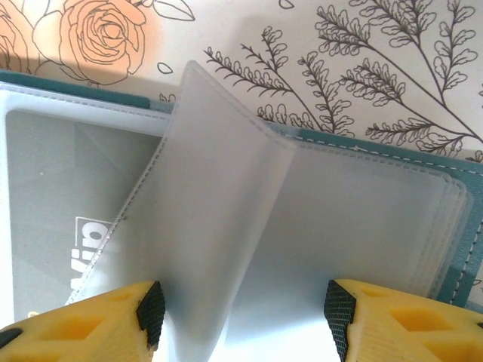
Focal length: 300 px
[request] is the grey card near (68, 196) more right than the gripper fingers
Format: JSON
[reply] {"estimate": false}
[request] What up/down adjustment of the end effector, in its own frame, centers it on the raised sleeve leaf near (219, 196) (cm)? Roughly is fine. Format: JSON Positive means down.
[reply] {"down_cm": -3}
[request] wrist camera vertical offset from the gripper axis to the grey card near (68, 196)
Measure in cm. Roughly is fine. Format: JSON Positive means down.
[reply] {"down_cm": -3}
